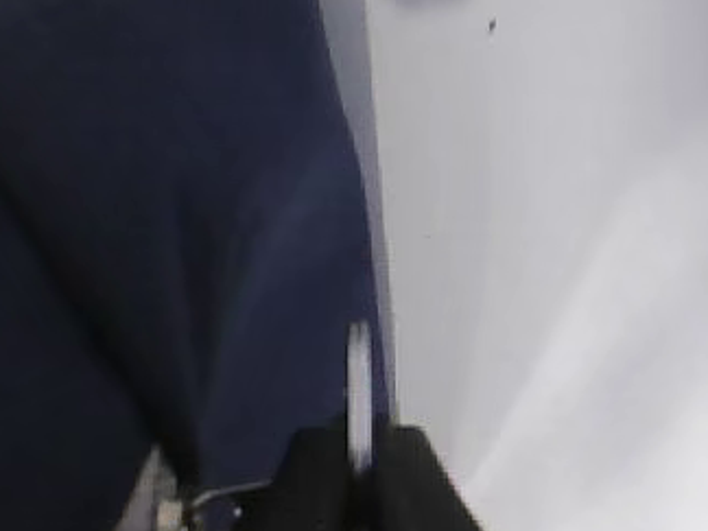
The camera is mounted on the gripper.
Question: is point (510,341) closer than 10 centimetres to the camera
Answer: no

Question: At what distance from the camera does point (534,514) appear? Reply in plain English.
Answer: It's about 21.2 centimetres away.

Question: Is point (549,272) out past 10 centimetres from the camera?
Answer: yes

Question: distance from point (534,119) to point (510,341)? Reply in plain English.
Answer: Close to 4.3 centimetres.

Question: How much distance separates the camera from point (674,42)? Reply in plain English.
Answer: It's roughly 18.0 centimetres from the lens.

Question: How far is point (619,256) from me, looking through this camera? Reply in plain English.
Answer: 19.3 centimetres from the camera.

